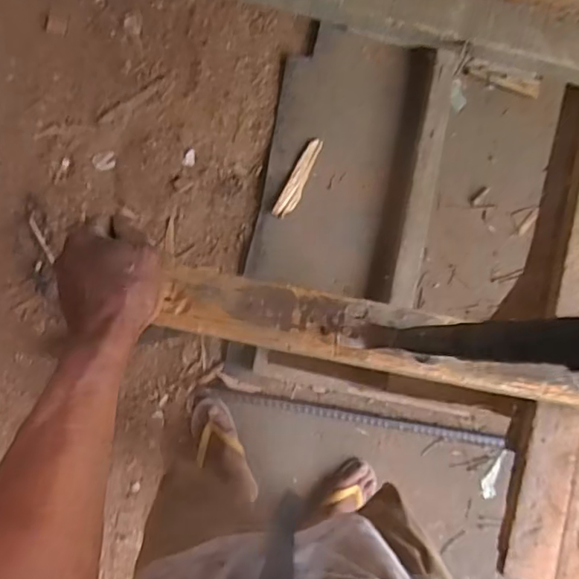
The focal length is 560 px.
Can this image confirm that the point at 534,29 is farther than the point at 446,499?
No

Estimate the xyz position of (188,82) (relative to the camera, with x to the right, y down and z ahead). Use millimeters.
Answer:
(-223, -456, 1236)

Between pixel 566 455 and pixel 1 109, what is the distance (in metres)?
1.234

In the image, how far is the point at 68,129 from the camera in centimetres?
121.3

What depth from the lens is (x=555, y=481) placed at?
1.686ft

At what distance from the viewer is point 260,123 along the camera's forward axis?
1.250 m

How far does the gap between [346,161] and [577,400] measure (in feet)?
2.825

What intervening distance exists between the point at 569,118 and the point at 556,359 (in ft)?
1.347

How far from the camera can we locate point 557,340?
0.296 m

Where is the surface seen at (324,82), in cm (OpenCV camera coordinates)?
(7.6, -45.8, 123.5)

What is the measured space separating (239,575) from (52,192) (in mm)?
999

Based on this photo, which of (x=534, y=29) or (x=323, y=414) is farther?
(x=323, y=414)

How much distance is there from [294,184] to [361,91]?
25.4cm

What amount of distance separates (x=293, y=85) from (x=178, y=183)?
335mm

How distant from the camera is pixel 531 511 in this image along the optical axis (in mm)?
507

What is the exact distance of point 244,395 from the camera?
48.07 inches

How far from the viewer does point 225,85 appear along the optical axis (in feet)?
4.075

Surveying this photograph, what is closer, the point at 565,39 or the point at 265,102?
the point at 565,39

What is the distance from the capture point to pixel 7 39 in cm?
119.6

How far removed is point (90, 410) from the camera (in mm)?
366

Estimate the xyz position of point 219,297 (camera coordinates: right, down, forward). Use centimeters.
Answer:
(-5.9, 0.7, 47.1)
